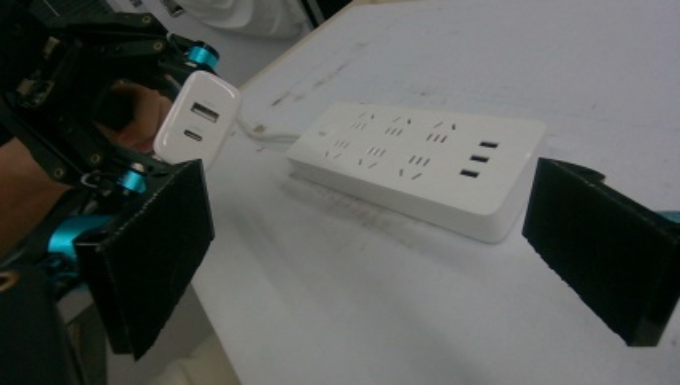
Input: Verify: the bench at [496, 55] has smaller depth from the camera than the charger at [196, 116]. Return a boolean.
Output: False
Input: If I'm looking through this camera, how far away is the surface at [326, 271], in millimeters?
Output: 261
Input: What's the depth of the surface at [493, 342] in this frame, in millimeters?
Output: 181
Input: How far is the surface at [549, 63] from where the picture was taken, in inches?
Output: 12.5
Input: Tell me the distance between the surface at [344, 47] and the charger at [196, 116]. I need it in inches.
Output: 17.8
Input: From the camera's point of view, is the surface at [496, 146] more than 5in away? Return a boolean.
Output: True
